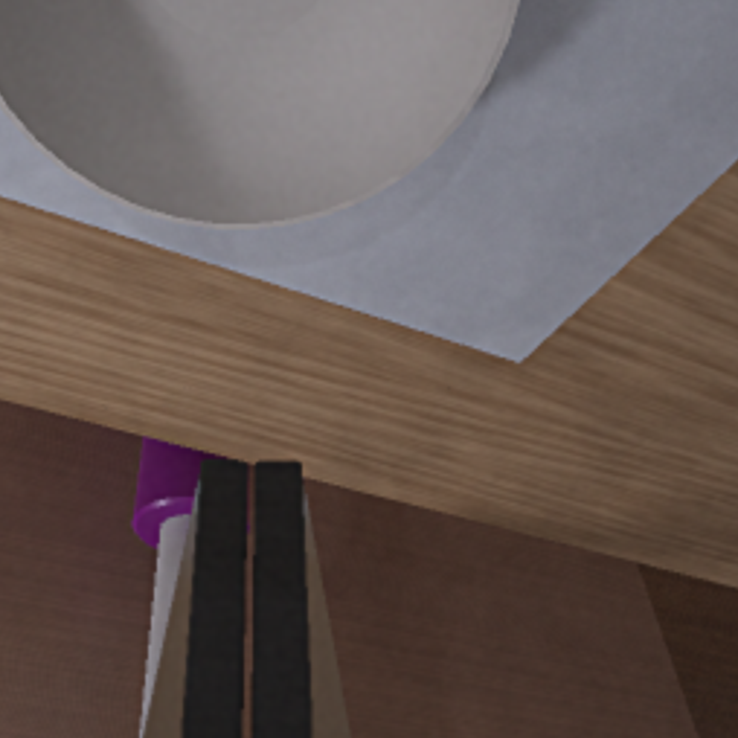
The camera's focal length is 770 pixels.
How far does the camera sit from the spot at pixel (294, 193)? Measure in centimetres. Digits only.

31.7

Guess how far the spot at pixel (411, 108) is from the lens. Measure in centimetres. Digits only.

30.2

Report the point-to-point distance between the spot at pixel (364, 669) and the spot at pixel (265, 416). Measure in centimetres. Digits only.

32.4

